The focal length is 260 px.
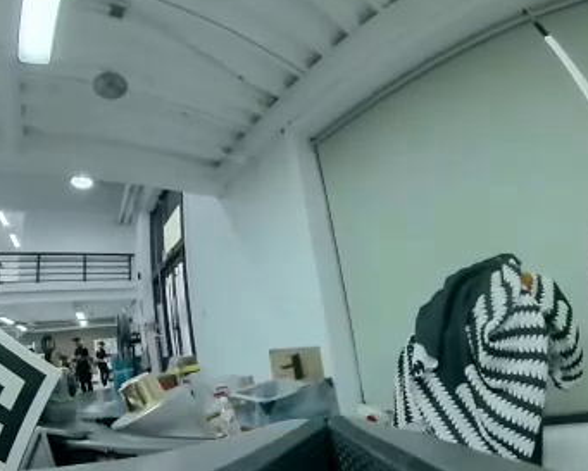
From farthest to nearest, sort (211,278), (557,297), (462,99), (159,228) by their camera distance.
(159,228)
(211,278)
(462,99)
(557,297)

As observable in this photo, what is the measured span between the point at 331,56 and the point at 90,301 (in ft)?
21.05

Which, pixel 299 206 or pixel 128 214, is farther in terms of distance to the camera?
pixel 128 214

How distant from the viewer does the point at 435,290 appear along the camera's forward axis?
1244 millimetres

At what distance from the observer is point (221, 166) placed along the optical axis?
270.6 centimetres

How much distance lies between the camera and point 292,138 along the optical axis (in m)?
2.05

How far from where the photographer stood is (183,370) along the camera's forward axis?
9.447ft

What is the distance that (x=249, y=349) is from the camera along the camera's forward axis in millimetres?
2157

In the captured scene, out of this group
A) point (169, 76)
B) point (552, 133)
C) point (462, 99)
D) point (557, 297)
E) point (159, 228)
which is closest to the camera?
point (557, 297)

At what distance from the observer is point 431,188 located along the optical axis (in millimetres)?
1353

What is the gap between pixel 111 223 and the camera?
583.3cm

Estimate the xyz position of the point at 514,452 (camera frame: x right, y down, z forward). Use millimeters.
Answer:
(565, 537, 375)

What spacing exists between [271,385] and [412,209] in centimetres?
144.7

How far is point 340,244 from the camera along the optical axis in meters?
1.80

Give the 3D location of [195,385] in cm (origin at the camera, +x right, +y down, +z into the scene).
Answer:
(-121.0, 170.4, 267.8)

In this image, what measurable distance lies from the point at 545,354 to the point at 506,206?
2.797ft

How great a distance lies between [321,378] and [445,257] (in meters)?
1.02

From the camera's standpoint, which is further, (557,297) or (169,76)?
(169,76)

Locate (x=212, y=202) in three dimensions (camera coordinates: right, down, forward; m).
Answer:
(-0.911, -0.381, 2.968)

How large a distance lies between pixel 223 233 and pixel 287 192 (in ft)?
3.33

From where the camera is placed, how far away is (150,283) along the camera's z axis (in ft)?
17.99

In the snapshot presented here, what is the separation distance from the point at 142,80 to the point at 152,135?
557 mm

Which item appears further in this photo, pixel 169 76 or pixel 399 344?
pixel 169 76
